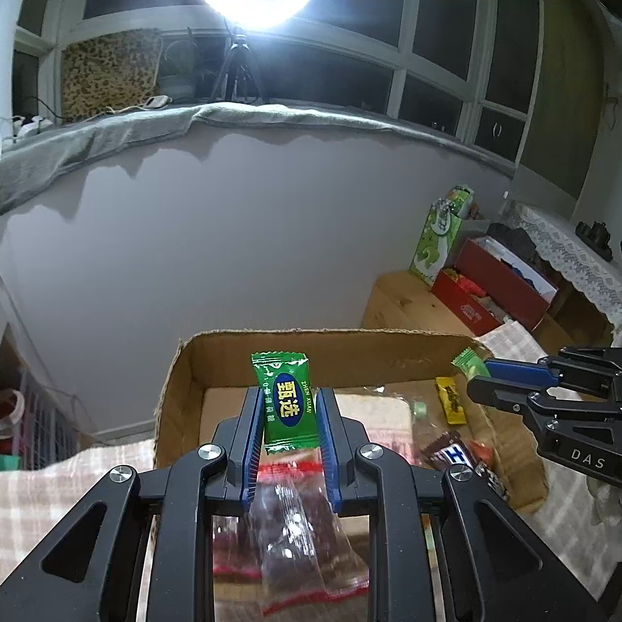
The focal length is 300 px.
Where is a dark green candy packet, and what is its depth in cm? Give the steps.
Position in the image: (286, 401)
Endpoints: (278, 352), (293, 450)
Span in pixels = √((293 - 278)² + (450 - 352)²) = 99 px
Actual span ≈ 4.4 cm
Depth = focal length × actual span / span in pixels = 300 × 4.4 / 99 = 13.3 cm
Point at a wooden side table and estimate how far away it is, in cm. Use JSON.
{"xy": [397, 308], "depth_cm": 78.6}
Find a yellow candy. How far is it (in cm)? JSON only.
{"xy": [450, 406], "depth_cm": 23.3}
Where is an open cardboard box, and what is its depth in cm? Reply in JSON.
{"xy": [344, 348], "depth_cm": 22.7}
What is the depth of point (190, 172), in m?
0.44
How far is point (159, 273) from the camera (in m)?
0.54
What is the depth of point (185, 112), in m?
0.36
